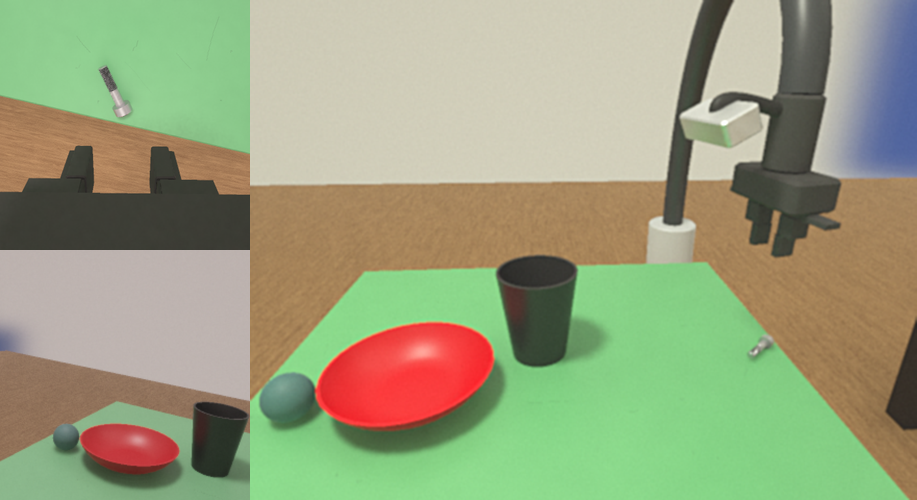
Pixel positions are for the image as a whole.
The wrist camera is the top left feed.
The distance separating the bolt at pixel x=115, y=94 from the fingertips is 0.11m.
